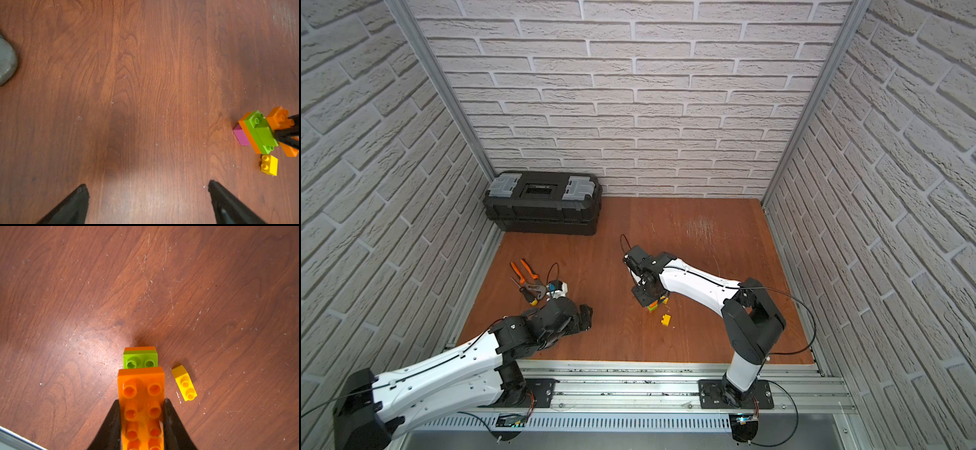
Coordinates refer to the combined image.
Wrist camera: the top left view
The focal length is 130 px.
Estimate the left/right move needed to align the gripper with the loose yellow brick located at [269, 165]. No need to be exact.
9 inches to the right

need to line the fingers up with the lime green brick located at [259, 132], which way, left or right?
right

